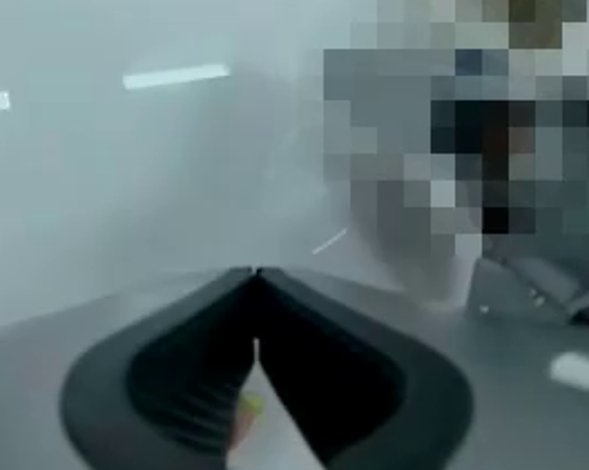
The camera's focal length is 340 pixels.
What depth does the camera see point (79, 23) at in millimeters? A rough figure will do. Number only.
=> 138
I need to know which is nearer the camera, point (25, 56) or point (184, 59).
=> point (25, 56)
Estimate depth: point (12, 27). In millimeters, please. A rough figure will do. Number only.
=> 116
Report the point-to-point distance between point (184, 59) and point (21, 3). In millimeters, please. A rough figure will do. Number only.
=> 106
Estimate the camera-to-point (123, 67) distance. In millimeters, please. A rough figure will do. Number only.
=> 143
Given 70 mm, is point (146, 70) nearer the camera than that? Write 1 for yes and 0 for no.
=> 0
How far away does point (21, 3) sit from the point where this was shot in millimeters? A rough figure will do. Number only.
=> 122
